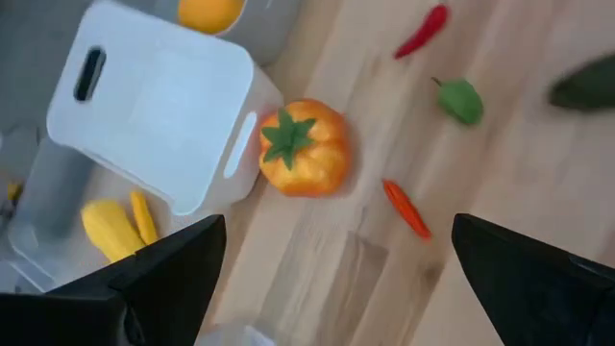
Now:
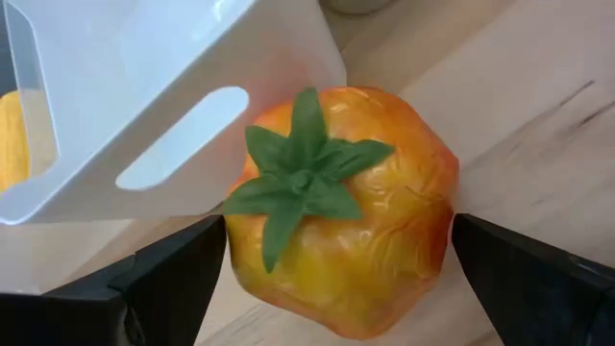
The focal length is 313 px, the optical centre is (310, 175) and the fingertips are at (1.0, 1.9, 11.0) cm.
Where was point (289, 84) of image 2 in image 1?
[267, 106]
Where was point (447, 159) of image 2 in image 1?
[336, 115]
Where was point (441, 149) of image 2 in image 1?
[333, 112]
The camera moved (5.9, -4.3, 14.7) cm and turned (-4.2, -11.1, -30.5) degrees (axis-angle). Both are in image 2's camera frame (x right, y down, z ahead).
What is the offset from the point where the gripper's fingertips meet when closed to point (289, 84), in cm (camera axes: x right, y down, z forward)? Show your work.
Same point in image 1: (267, 106)
Lens distortion: small
Corrected for the turn = (267, 106) rotated by (4.2, 11.1, 30.5) degrees = (373, 86)
Parallax in x = 373 - 289 = 84 px
Pixels from centre = 373 - 310 = 63 px
Depth = (focal length * move right - pixels from centre * move ahead) / parallax = (313 * 5.9 - 63 * 14.7) / 84 = (1846.7 - 926.1) / 84 = 920.6 / 84 = 11.0 cm
Right of the camera = (x - centre x) * depth / focal length = (289 - 310) * 11.0 / 313 = -0.7 cm
Down from the camera = (y - centre y) * depth / focal length = (84 - 175) * 11.0 / 313 = -3.2 cm
From the fingertips = (right, down, depth) - fingertips = (-0.7, -3.2, 11.0) - (1.0, 1.9, 11.0) = (-1.7, -5.1, 0.0) cm
Would the fingertips close on that exact spot? no
